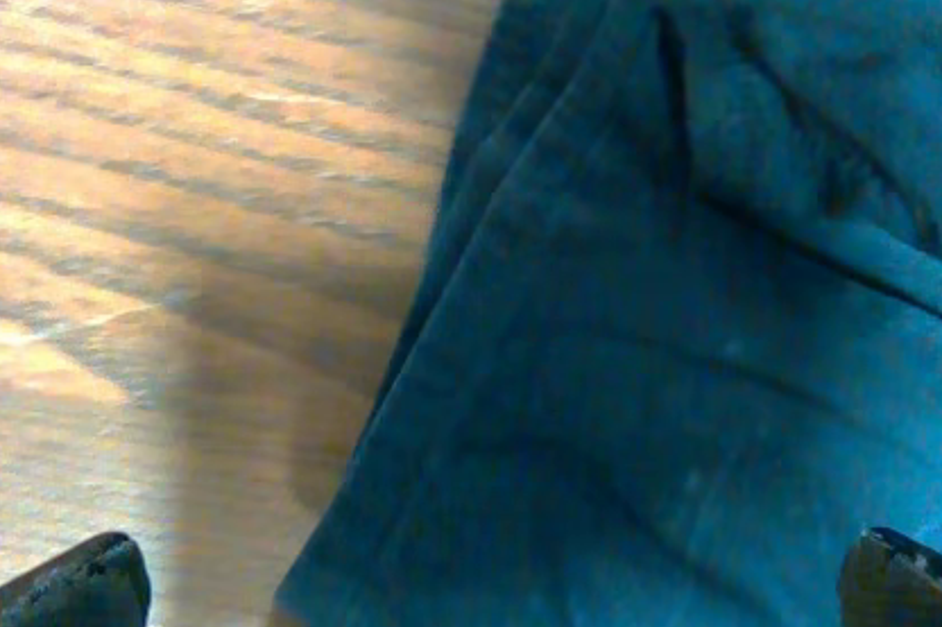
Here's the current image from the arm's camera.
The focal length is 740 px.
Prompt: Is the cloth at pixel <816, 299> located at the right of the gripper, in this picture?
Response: Yep.

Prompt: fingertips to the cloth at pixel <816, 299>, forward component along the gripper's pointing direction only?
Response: 8.1 cm.

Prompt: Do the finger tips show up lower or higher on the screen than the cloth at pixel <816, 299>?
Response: Lower.

